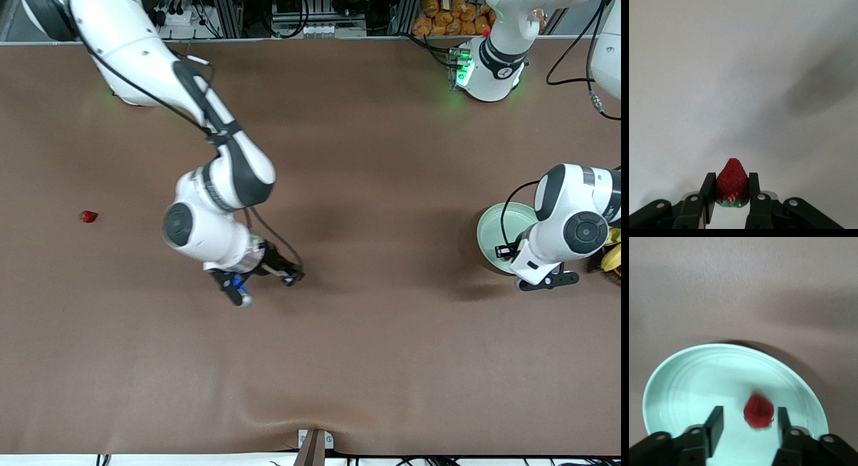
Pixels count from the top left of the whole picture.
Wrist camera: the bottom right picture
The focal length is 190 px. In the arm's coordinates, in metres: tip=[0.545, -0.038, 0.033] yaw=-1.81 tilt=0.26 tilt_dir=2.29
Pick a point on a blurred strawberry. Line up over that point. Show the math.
Blurred strawberry: at (759, 411)
Spot straight below the gripper: (750, 423)
Gap right in the picture ≈ 0.009 m
Gap up in the picture ≈ 0.014 m
Picture right, in the arm's axes = (cos(yaw), sin(yaw)) = (cos(-1.81), sin(-1.81)) = (-0.237, -0.972)
Picture up, in the arm's axes = (-sin(yaw), cos(yaw)) = (0.972, -0.237)
Move = gap right * picture right + gap up * picture up = 0.009 * (-0.237, -0.972) + 0.014 * (0.972, -0.237) = (0.011, -0.012) m
New position = tip + move = (0.545, -0.038) + (0.011, -0.012) = (0.556, -0.050) m
Distance to move = sqrt(0.011^2 + (-0.012)^2) = 0.016 m
Lined up before moving (within 0.02 m)? 0.016 < 0.02, so yes
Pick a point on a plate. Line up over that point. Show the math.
Plate: at (688, 380)
Spot straight below the gripper: (750, 423)
Gap right in the picture ≈ -0.075 m
Gap up in the picture ≈ 0.022 m
Picture right, in the arm's axes = (cos(yaw), sin(yaw)) = (cos(-1.81), sin(-1.81)) = (-0.237, -0.972)
Picture up, in the arm's axes = (-sin(yaw), cos(yaw)) = (0.972, -0.237)
Move = gap right * picture right + gap up * picture up = -0.075 * (-0.237, -0.972) + 0.022 * (0.972, -0.237) = (0.039, 0.068) m
New position = tip + move = (0.545, -0.038) + (0.039, 0.068) = (0.584, 0.030) m
Distance to move = sqrt(0.039^2 + 0.068^2) = 0.078 m
Lined up before moving (within 0.02 m)? 0.078 >= 0.02, so no
